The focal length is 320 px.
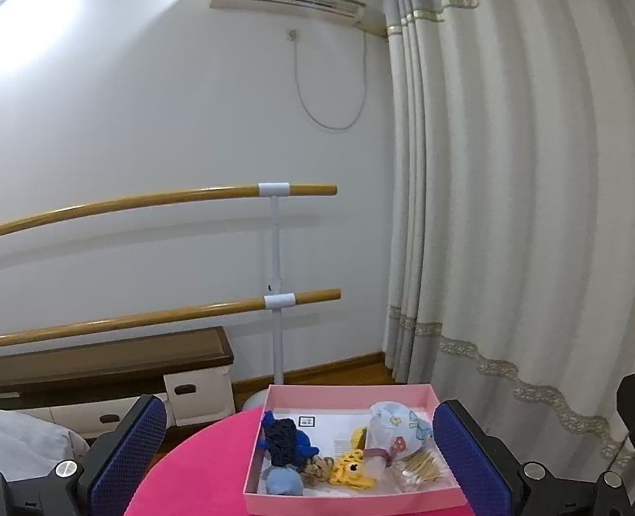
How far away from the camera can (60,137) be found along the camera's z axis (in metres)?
1.025

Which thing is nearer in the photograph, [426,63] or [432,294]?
[426,63]

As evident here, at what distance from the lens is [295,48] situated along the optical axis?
4.292ft

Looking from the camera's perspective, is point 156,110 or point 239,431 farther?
point 156,110

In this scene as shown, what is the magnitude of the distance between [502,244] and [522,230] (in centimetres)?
9.2

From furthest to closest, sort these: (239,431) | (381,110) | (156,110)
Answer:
(381,110), (156,110), (239,431)

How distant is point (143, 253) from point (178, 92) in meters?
0.713

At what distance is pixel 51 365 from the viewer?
1155 millimetres

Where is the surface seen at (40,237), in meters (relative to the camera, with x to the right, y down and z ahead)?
(-1.197, -0.140, 1.076)

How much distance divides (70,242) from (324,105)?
1.289m

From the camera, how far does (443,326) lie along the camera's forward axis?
1.344m

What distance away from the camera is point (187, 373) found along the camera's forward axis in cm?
126.0

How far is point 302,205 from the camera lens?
5.017ft

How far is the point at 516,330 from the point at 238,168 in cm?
129.0

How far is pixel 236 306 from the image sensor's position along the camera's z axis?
56.28 inches

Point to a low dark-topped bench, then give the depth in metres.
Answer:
(98, 360), 1.247 metres

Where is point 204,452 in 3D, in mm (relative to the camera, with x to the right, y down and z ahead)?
(-196, 335, 482)

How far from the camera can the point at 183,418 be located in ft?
4.195
